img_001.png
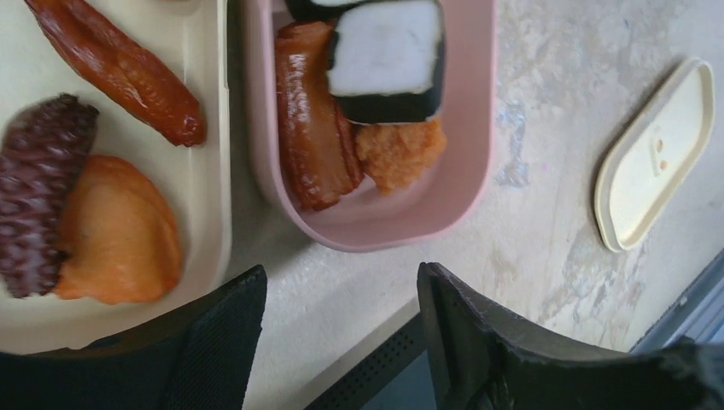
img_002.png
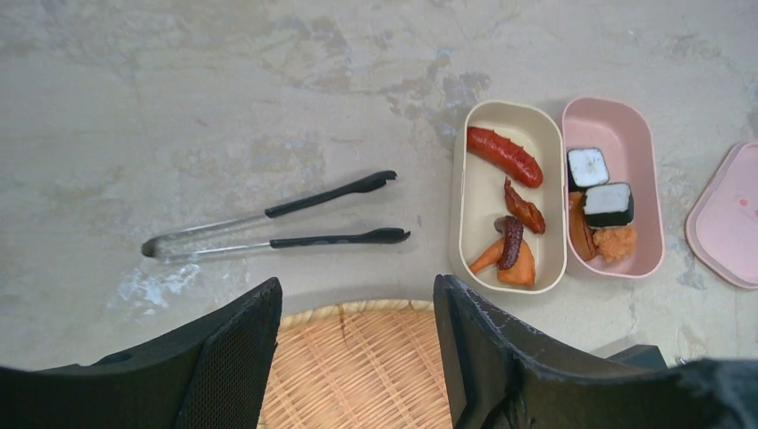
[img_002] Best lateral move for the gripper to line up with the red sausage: right.
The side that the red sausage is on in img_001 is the left.
